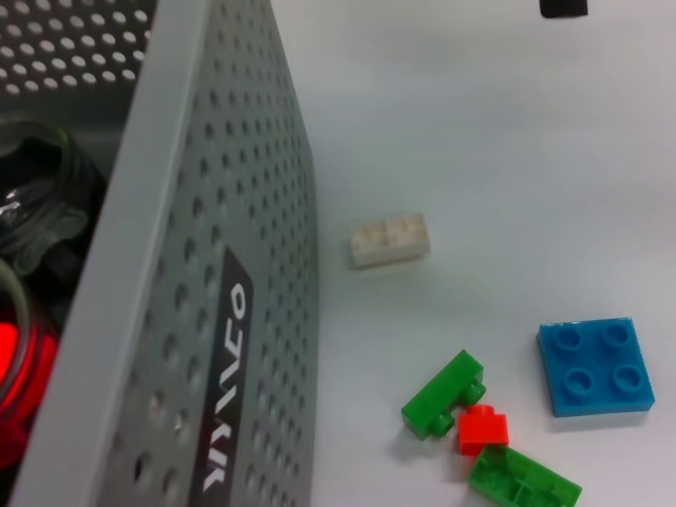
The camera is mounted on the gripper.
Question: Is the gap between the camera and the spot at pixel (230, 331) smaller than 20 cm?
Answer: Yes

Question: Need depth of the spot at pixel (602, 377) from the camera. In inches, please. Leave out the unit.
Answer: 8.5

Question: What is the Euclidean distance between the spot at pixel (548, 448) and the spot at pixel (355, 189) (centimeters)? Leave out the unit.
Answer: 13.3

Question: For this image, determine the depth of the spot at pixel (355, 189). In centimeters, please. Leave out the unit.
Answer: 28.8

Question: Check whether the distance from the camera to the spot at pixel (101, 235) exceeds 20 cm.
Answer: No

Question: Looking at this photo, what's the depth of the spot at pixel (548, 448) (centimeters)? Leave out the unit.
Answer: 21.7

